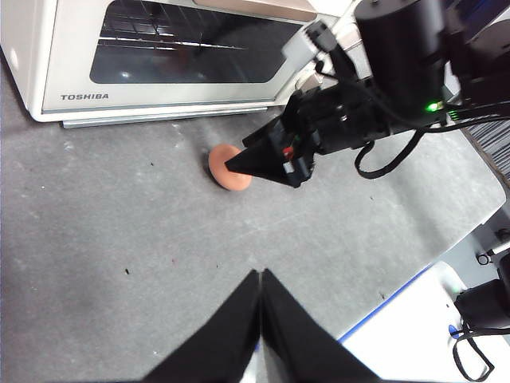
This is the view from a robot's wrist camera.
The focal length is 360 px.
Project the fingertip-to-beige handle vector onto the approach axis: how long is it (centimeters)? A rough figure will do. Around 24 centimetres
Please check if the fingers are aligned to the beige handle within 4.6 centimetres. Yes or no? No
